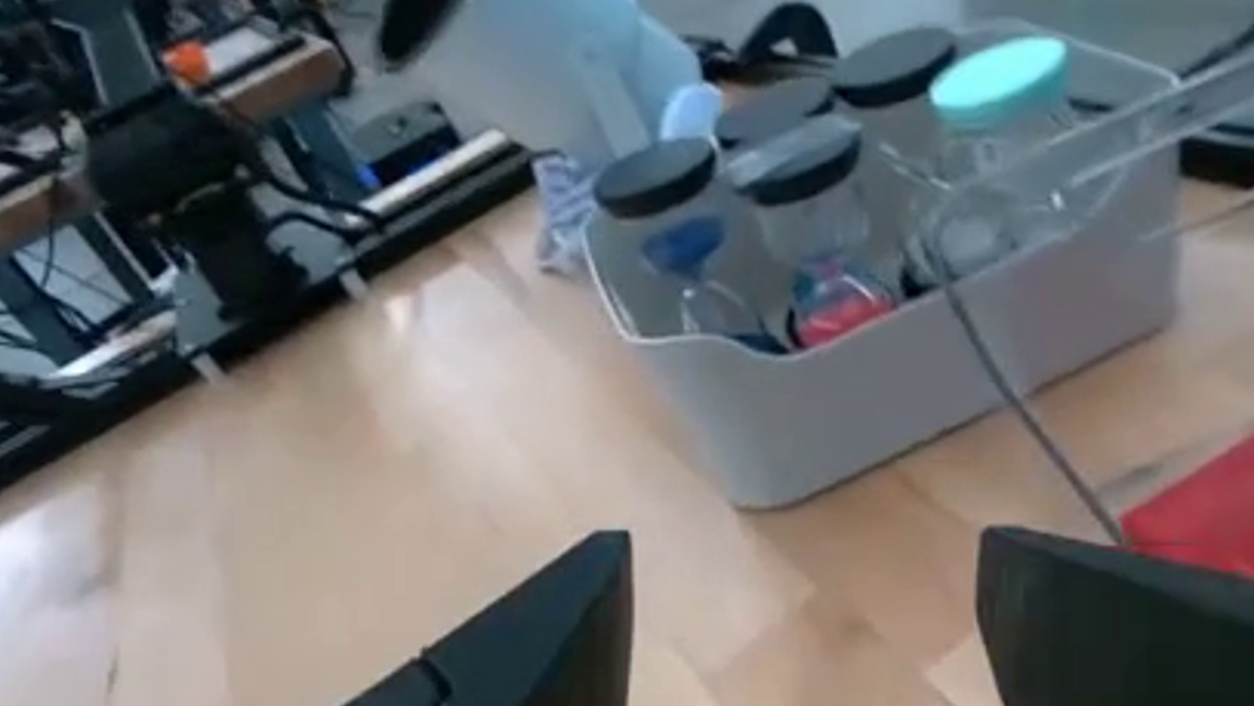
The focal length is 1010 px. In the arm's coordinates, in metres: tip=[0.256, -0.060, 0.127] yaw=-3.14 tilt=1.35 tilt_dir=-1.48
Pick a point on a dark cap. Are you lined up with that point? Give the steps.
Dark cap: at (882, 75)
Spot straight below the gripper: below the image
Error right in the image ≈ 0.032 m
Error up in the image ≈ 0.276 m
Image right, in the arm's axes = (cos(yaw), sin(yaw)) = (cos(-3.14), sin(-3.14)) = (-1.000, -0.002)
Image up, in the arm's axes = (-sin(yaw), cos(yaw)) = (0.002, -1.000)
Move = error right × image right + error up × image up = 0.032 × (-1.000, -0.002) + 0.276 × (0.002, -1.000) = (-0.031, -0.276) m
New position = tip + move = (0.256, -0.060) + (-0.031, -0.276) = (0.225, -0.336) m
Distance to move = √((-0.031)² + (-0.276)²) = 0.278 m
Lined up (within 0.02 m)? 0.278 ≥ 0.02, so no
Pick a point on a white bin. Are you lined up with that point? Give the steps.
White bin: at (799, 420)
Spot straight below the gripper: below the image
Error right in the image ≈ -0.028 m
Error up in the image ≈ 0.188 m
Image right, in the arm's axes = (cos(yaw), sin(yaw)) = (cos(-3.14), sin(-3.14)) = (-1.000, -0.002)
Image up, in the arm's axes = (-sin(yaw), cos(yaw)) = (0.002, -1.000)
Move = error right × image right + error up × image up = -0.028 × (-1.000, -0.002) + 0.188 × (0.002, -1.000) = (0.028, -0.188) m
New position = tip + move = (0.256, -0.060) + (0.028, -0.188) = (0.284, -0.248) m
Distance to move = √(0.028² + (-0.188)²) = 0.190 m
Lined up (within 0.02 m)? 0.190 ≥ 0.02, so no
